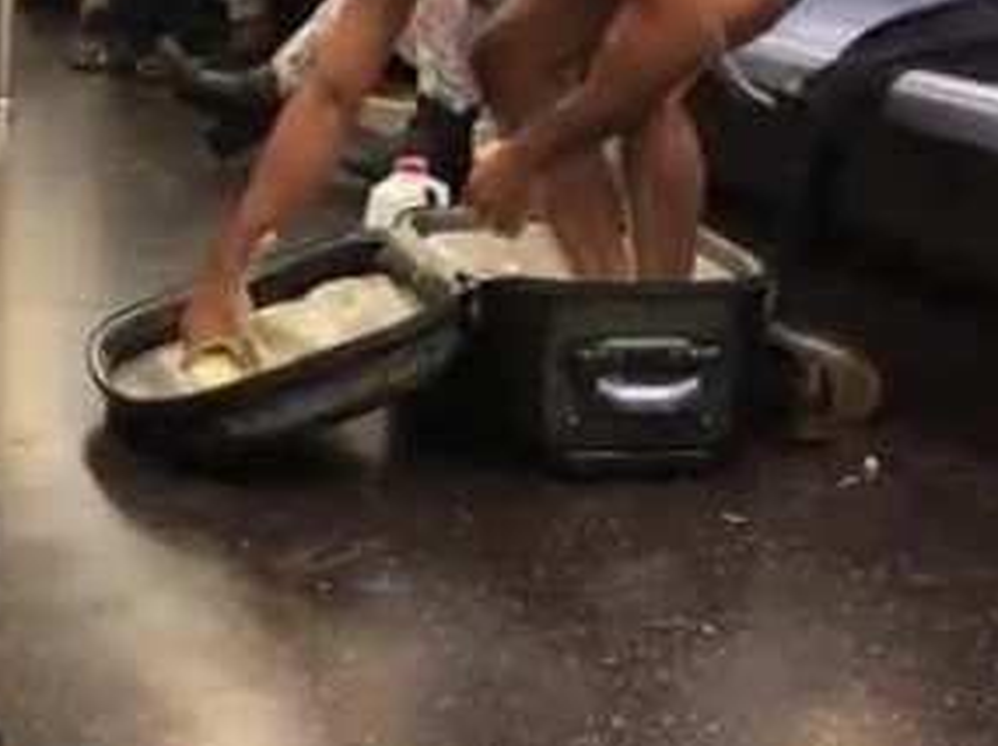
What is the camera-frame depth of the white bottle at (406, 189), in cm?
382.4
